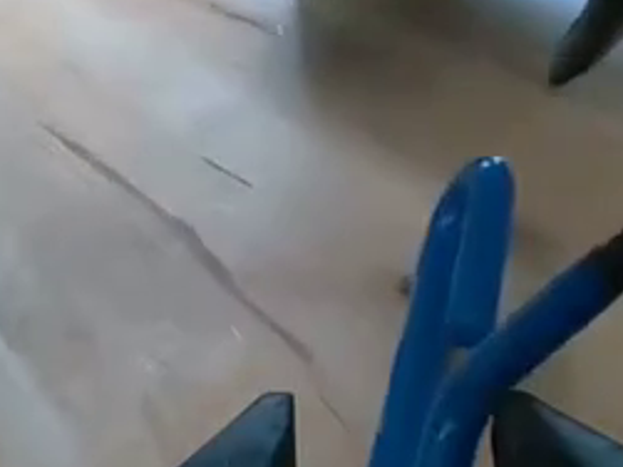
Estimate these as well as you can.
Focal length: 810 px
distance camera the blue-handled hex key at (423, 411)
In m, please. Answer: The blue-handled hex key at (423, 411) sits about 0.123 m away.
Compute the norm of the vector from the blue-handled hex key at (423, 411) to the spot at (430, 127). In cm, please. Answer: Close to 8.9 cm.
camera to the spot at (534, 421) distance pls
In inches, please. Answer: Close to 3.6 in.
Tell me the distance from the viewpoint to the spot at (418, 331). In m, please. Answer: Around 0.132 m.
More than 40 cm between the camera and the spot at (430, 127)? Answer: nope
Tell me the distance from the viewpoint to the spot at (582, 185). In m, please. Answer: About 0.166 m.
